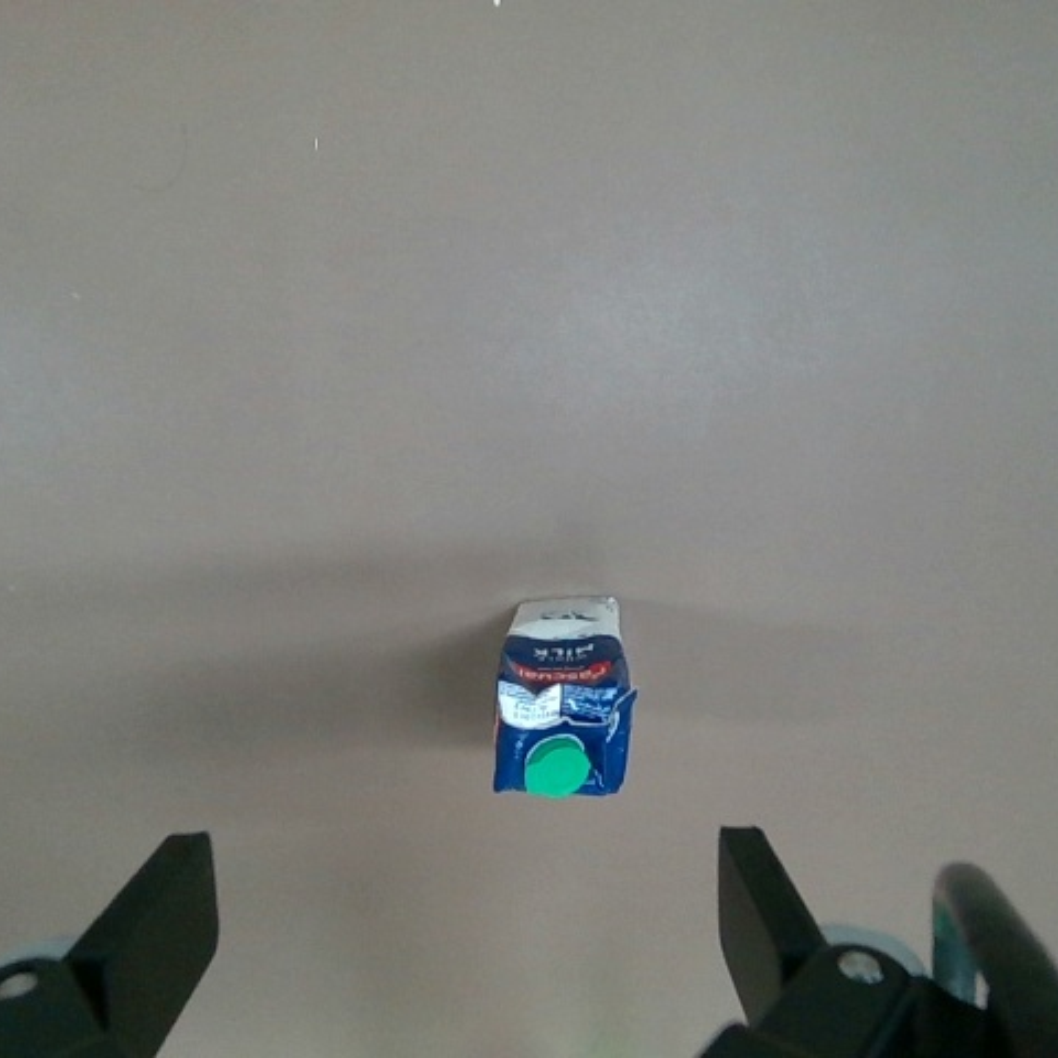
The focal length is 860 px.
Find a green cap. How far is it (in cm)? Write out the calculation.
Location: (554, 772)
Endpoints: (525, 765), (589, 765)
Span in the image = 589 - 525 = 64 px
True span ~ 3.4 cm
Distance = focal length * true span / span in the image = 860 * 3.4 / 64 = 45.7 cm
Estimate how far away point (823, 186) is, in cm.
57.8
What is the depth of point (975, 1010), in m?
0.105
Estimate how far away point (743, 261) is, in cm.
58.6
